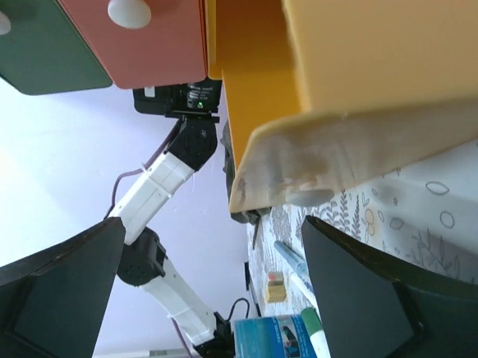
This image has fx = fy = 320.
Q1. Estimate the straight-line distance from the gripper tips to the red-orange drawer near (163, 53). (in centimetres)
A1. 12.6

